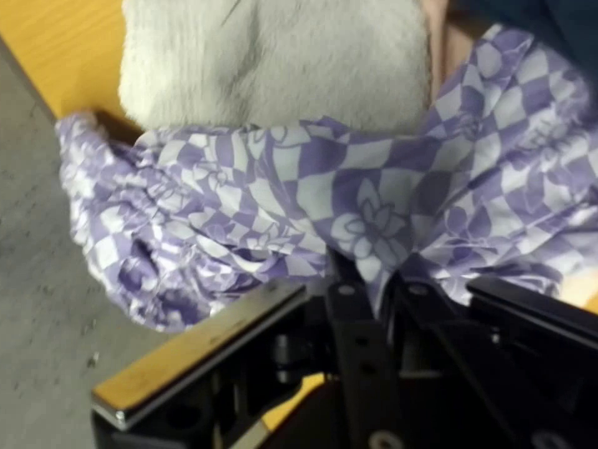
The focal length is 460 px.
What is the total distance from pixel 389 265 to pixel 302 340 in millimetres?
47

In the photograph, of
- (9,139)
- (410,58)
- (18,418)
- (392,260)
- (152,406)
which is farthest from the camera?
(9,139)

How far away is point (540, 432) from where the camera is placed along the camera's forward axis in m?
0.08

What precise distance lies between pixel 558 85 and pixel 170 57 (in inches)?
7.40

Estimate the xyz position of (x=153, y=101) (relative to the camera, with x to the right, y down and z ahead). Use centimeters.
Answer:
(-7.8, -6.6, 24.3)

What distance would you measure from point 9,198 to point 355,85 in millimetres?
239

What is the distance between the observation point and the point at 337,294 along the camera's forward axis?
130 mm

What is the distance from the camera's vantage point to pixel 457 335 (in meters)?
0.10

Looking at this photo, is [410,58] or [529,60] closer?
[529,60]

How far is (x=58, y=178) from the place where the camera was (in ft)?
1.10

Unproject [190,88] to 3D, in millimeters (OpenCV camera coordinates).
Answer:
(-59, -74, 246)

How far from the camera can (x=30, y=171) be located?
0.32 m

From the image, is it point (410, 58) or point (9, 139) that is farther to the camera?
point (9, 139)

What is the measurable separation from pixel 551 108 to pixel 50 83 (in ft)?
1.06

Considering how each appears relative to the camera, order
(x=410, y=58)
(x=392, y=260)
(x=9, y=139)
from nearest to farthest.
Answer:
(x=392, y=260), (x=410, y=58), (x=9, y=139)

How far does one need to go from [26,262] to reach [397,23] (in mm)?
273

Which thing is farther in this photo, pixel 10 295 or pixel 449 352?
pixel 10 295

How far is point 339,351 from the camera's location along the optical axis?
0.10 meters

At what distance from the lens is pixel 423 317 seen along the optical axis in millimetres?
120

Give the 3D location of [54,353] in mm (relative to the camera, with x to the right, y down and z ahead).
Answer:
(-167, 88, 305)

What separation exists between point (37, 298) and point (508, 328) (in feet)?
0.97

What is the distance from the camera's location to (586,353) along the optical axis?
0.356 ft

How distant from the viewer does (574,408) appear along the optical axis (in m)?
0.08
